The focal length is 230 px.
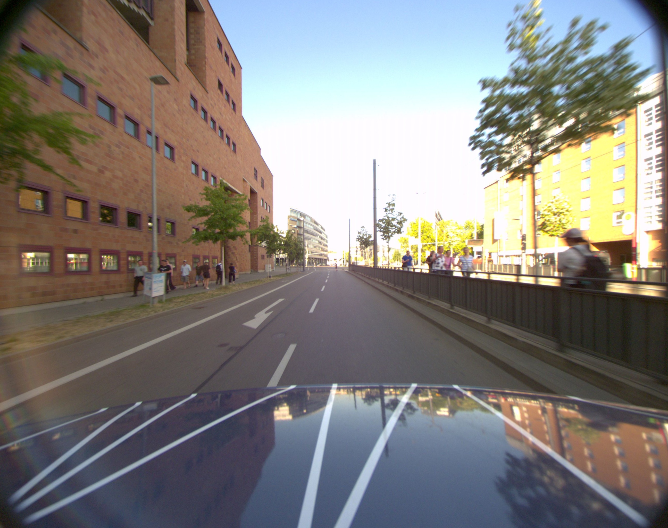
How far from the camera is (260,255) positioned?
3963 centimetres

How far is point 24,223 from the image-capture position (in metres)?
7.30

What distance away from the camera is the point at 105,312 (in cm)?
808

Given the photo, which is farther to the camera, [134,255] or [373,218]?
[373,218]

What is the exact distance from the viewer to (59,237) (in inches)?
323

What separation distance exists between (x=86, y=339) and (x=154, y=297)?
369cm

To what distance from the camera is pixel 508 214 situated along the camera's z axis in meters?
48.0

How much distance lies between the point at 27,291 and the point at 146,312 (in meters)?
3.17

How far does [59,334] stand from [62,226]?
4826 mm

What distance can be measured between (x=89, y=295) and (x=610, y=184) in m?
50.7

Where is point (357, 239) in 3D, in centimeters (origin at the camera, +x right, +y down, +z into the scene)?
(263, -328, 2836)

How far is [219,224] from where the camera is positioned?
13022 millimetres

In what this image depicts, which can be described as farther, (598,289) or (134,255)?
(134,255)

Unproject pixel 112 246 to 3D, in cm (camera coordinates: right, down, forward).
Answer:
(-962, -86, 1012)

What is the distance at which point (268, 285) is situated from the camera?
764 inches

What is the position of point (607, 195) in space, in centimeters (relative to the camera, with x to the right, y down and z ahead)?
(3517, -921, 3034)

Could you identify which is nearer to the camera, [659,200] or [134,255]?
[134,255]

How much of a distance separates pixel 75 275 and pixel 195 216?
814 centimetres

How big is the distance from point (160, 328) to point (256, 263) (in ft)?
107

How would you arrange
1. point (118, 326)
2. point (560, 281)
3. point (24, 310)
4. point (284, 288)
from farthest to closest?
point (284, 288), point (24, 310), point (118, 326), point (560, 281)

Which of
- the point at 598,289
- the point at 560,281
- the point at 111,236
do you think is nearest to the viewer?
the point at 598,289

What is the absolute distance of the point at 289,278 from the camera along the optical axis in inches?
1083

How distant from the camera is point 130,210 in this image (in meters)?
11.0
